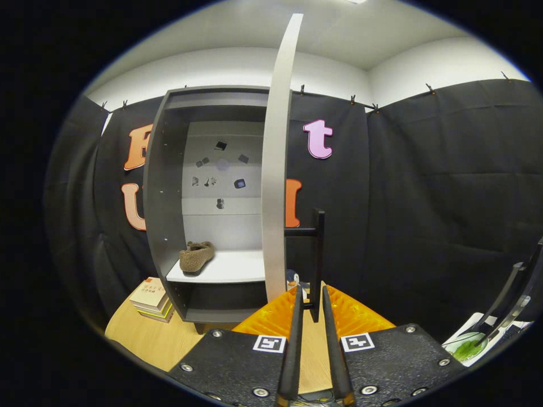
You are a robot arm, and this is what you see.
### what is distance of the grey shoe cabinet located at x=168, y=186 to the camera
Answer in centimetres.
55.1 cm

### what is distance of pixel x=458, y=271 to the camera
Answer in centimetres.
46.4 cm

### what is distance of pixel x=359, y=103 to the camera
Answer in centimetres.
104.9 cm

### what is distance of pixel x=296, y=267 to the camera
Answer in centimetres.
104.7 cm

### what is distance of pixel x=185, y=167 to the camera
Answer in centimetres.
69.2 cm

